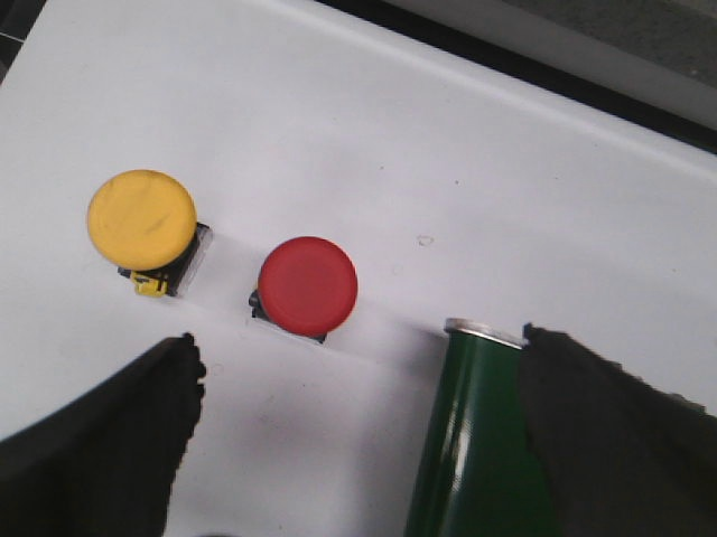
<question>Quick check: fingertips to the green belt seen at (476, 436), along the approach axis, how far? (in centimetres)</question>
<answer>7.9cm.</answer>
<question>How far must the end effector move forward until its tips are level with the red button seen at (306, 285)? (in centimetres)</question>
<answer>9.5cm.</answer>
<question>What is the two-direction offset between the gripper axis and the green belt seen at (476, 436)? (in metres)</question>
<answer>0.047m to the right, 0.075m down.</answer>
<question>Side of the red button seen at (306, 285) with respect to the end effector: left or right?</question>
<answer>Left.</answer>
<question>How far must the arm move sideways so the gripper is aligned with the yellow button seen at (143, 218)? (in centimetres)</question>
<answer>7.8cm to the left.</answer>
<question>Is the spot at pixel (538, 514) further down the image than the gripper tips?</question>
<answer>Yes.</answer>
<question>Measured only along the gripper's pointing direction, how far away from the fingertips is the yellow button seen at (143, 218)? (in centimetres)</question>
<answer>10.0cm.</answer>
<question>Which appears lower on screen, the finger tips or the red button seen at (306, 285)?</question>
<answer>The finger tips.</answer>
